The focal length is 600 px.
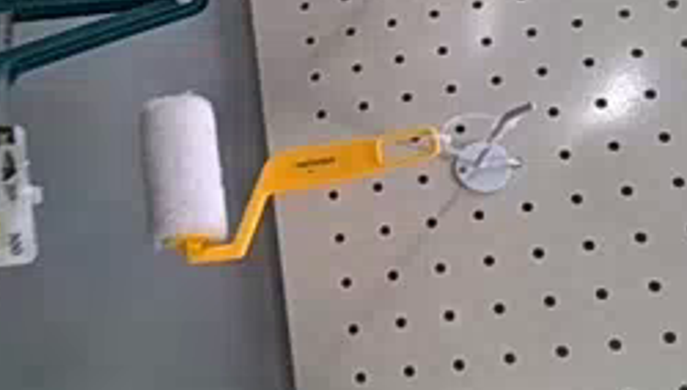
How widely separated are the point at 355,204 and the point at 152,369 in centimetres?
18.2

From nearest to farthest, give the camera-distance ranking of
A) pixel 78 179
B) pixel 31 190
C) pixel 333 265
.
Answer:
pixel 31 190 < pixel 333 265 < pixel 78 179

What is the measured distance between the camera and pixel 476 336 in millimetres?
357

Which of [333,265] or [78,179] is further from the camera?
[78,179]

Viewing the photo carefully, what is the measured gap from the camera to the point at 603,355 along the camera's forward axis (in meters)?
0.35

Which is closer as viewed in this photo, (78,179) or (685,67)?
(685,67)

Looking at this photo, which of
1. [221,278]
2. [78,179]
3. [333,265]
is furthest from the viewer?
[78,179]

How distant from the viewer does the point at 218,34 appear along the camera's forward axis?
0.47m

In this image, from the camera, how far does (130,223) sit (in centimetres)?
43.0

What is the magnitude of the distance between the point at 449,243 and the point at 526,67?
12.8 cm

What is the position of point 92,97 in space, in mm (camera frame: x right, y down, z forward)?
(-204, -80, 466)

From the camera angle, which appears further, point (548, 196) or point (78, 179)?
point (78, 179)

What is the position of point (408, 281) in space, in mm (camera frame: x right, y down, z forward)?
(38, 54, 370)

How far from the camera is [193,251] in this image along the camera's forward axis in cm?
30.2

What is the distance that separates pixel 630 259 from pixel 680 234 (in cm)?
3.1

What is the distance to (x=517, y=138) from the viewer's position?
38.9 centimetres

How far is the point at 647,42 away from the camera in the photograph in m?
0.40

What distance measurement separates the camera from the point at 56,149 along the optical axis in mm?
455

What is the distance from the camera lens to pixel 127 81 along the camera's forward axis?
466 millimetres

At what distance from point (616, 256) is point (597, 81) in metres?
0.11

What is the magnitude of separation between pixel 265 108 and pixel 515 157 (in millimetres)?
167

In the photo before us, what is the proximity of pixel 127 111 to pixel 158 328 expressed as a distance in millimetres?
174

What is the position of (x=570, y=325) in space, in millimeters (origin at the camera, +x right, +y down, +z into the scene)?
(129, 76, 355)
